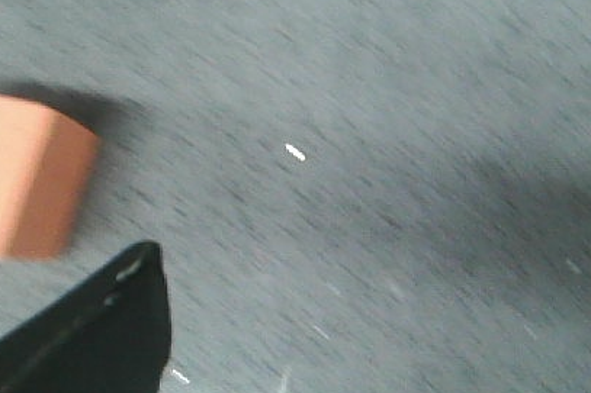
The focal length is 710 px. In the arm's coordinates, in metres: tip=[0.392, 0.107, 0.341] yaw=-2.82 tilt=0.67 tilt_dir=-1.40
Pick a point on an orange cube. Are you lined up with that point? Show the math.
Orange cube: pixel (19, 158)
Spot straight below the gripper: (366, 308)
Error right in the picture ≈ -0.132 m
Error up in the picture ≈ 0.057 m
Picture right, in the arm's axes = (cos(yaw), sin(yaw)) = (cos(-2.82), sin(-2.82)) = (-0.949, -0.316)
Picture up, in the arm's axes = (-sin(yaw), cos(yaw)) = (0.316, -0.949)
Move = error right × picture right + error up × picture up = -0.132 × (-0.949, -0.316) + 0.057 × (0.316, -0.949) = (0.143, -0.012) m
Target = tip + move = (0.392, 0.107) + (0.143, -0.012) = (0.535, 0.095) m
Distance to move = √(0.143² + (-0.012)²) = 0.144 m
Lined up (within 0.02 m)? 0.144 ≥ 0.02, so no
